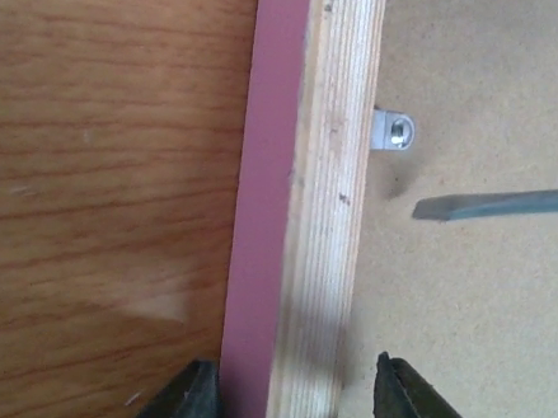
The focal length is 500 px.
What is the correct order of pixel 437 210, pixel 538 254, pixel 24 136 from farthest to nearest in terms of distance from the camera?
pixel 538 254, pixel 437 210, pixel 24 136

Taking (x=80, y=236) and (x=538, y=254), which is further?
(x=538, y=254)

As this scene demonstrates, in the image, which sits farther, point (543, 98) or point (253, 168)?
point (543, 98)

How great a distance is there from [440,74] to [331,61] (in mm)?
42

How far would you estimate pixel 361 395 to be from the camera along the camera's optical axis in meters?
0.11

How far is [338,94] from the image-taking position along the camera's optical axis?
85 mm

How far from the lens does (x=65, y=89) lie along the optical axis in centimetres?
8.0

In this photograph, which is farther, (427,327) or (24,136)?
(427,327)

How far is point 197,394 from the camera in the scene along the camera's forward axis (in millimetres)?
78

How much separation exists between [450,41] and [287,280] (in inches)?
2.82

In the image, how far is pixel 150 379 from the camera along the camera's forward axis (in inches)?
3.62

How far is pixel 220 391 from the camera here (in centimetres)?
9.5

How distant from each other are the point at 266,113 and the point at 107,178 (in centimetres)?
3.0

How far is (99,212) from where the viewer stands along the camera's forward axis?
3.34 inches

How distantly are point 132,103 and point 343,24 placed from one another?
0.04 m

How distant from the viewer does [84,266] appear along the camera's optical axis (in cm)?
8.4

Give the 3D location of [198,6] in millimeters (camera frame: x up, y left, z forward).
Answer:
(37, 14, 90)

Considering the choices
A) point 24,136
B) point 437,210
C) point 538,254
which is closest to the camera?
point 24,136

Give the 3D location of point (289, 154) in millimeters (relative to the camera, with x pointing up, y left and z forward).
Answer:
(9, -2, 83)

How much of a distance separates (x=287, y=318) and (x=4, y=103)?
0.06 m

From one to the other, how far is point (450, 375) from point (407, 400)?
63 mm

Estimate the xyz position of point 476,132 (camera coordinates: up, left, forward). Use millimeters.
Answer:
(19, -49, 122)

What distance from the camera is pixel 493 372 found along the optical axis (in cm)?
13.6
